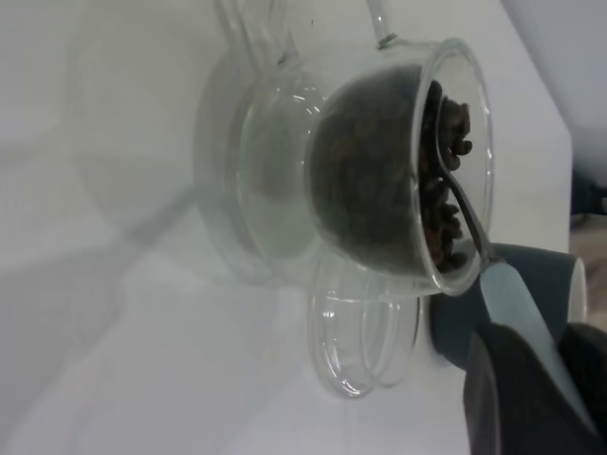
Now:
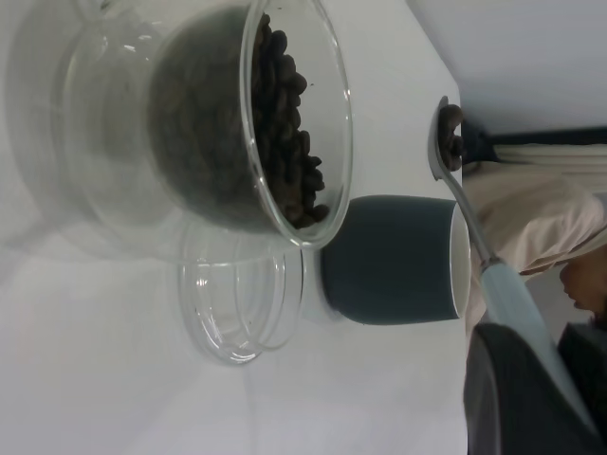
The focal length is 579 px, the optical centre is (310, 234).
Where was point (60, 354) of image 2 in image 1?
[215, 367]
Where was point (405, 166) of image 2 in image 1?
[515, 215]
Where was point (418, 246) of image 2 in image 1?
[536, 299]
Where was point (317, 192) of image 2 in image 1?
[454, 240]
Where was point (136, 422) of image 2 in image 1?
[266, 439]
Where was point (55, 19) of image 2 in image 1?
[240, 72]
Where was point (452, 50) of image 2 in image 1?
[569, 101]
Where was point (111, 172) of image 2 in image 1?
[268, 207]
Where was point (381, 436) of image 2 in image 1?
out of view
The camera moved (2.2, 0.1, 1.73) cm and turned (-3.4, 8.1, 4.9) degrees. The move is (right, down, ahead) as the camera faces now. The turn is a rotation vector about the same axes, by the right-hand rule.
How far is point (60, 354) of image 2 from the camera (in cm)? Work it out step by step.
In image 1: (215, 367)
Lens distortion: small
With the camera's turn undone = (215, 367) rotated by (3.4, -8.1, -4.9) degrees = (141, 346)
Shift in x = 141 - 60 = 81 px
Pixels from centre = 141 - 310 = -169 px
Depth = (focal length * move right - pixels from centre * move ahead) / shift = (579 * 2.2 - (-169) * 1.73) / 81 = (1273.8 - (-292.37)) / 81 = 1566.17 / 81 = 19.3 cm
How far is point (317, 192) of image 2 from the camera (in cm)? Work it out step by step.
In image 1: (454, 240)
Lens distortion: small
With the camera's turn undone = (454, 240) rotated by (3.4, -8.1, -4.9) degrees = (368, 197)
Shift in x = 368 - 317 = 51 px
Pixels from centre = 368 - 310 = 58 px
Depth = (focal length * move right - pixels from centre * move ahead) / shift = (579 * 2.2 - 58 * 1.73) / 51 = (1273.8 - 100.34) / 51 = 1173.46 / 51 = 23.0 cm
